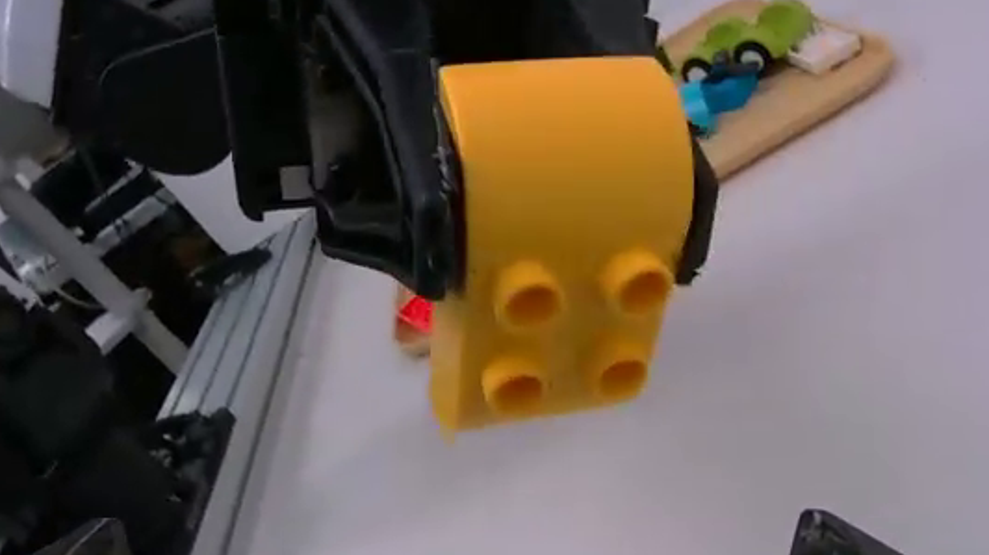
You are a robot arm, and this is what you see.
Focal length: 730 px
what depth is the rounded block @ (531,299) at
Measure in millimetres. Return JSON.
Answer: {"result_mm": 98}
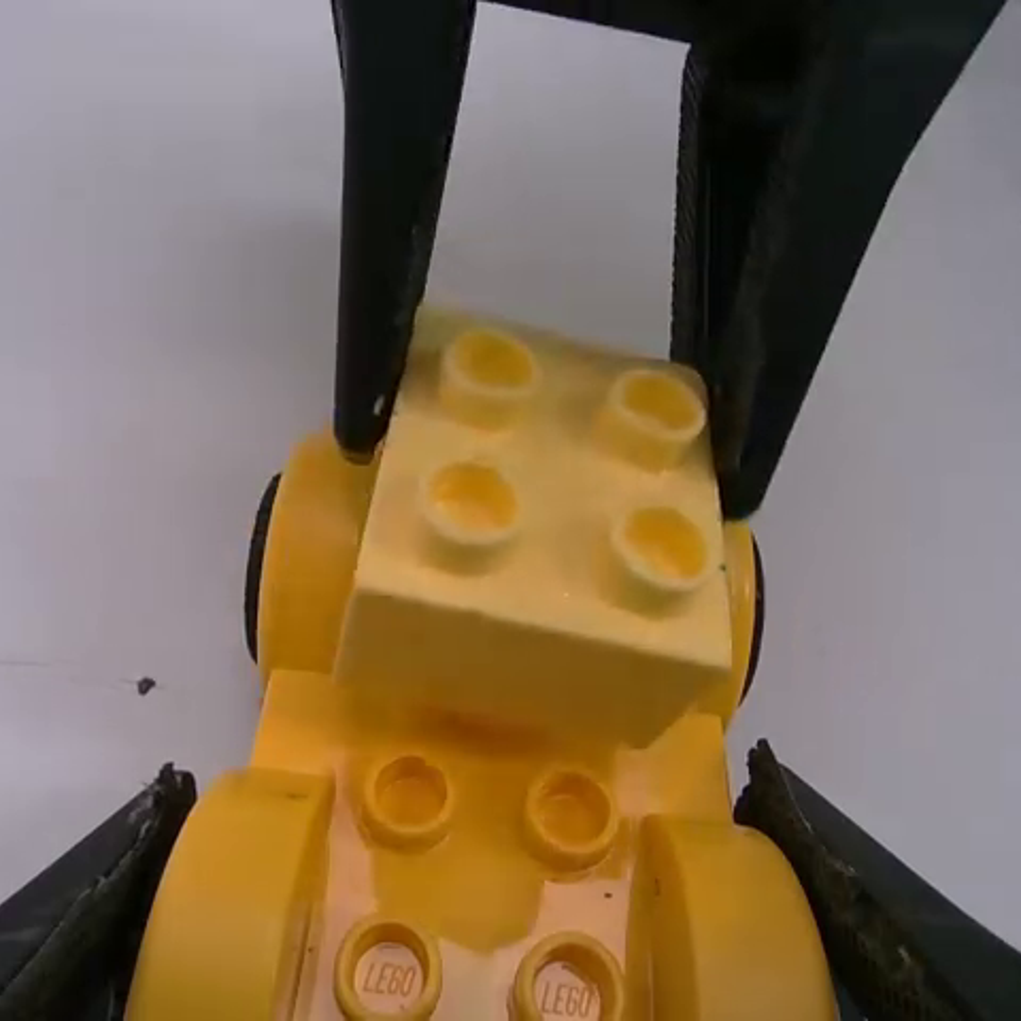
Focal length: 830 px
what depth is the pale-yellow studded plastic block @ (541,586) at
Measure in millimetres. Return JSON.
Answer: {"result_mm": 75}
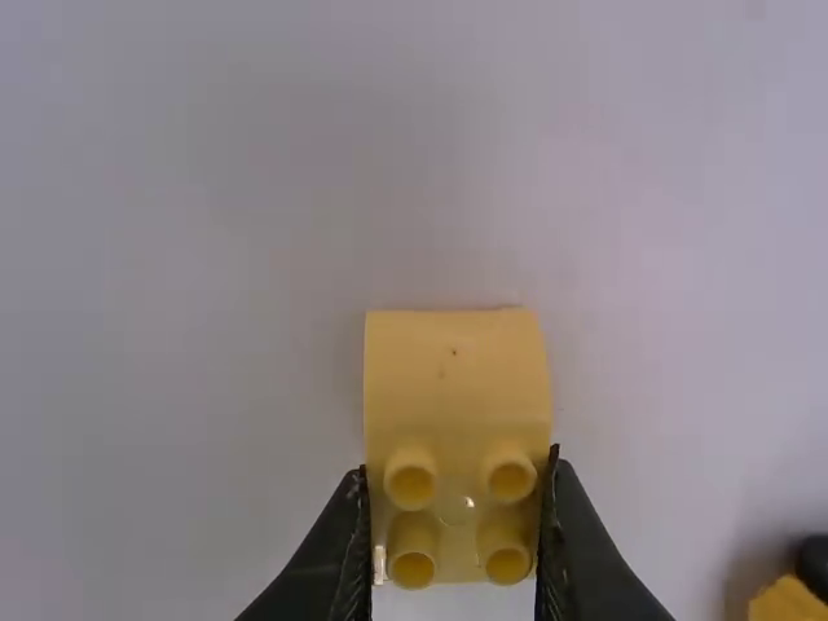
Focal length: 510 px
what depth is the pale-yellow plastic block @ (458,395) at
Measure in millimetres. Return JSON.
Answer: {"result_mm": 81}
